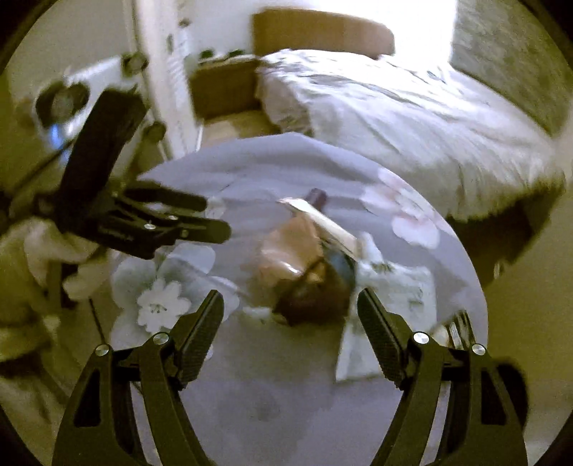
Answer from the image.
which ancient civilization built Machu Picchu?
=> Machu Picchu was built by the Inca.
Depth ordering question: the white flowered sheet @ <409, 293> in front of the point at <390, 64> relative to the camera? Reply YES or NO.
=> YES
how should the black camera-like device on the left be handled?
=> gently, avoid bumping it
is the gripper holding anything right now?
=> no, the fingers are open and empty
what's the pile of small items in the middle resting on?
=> The pile is on a grey surface with a white flower pattern.
